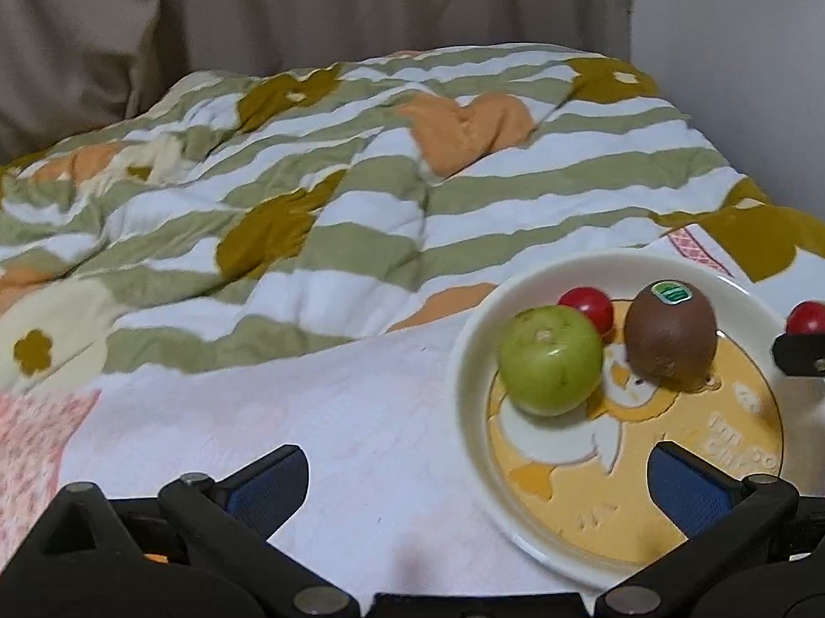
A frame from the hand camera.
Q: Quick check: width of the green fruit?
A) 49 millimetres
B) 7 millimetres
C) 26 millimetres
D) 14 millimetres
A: A
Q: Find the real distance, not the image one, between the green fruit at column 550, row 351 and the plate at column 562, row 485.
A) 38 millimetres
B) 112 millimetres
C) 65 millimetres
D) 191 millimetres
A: C
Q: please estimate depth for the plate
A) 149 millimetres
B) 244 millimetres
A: B
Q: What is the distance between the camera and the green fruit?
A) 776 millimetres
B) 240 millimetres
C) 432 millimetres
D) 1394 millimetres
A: B
